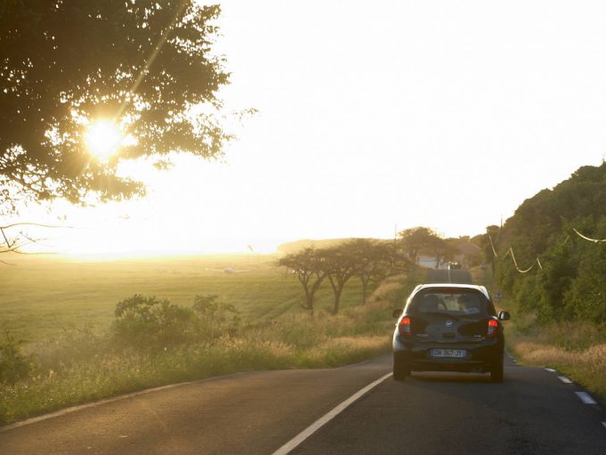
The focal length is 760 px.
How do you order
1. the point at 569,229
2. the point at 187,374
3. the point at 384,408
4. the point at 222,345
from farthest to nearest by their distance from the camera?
the point at 569,229 > the point at 222,345 > the point at 187,374 > the point at 384,408

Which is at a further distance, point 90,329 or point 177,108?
point 90,329

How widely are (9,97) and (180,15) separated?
3.56 meters

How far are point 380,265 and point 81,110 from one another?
65139 mm

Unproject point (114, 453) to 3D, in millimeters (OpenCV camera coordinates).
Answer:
(-1684, 2018, 6834)

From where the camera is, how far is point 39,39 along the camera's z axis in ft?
34.8

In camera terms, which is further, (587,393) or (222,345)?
(222,345)

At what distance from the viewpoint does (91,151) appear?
42.7 feet

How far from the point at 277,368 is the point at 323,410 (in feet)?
35.5

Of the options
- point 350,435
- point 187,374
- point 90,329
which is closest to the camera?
point 350,435

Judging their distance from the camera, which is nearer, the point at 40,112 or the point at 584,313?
the point at 40,112

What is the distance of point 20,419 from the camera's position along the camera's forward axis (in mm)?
8932

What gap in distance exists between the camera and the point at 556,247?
4581 centimetres

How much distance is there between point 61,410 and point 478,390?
627 centimetres

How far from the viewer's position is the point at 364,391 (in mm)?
11620

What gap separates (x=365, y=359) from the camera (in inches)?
1151

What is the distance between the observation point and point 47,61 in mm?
10906

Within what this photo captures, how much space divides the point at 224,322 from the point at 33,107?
18.3 metres

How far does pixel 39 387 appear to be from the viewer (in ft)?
35.1

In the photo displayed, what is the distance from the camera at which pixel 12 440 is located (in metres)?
7.53

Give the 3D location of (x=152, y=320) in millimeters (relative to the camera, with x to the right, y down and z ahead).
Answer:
(-4939, 3070, 25122)

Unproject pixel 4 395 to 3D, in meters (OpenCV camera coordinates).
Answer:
(-3.84, 2.17, 9.88)

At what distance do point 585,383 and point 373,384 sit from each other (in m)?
3.92
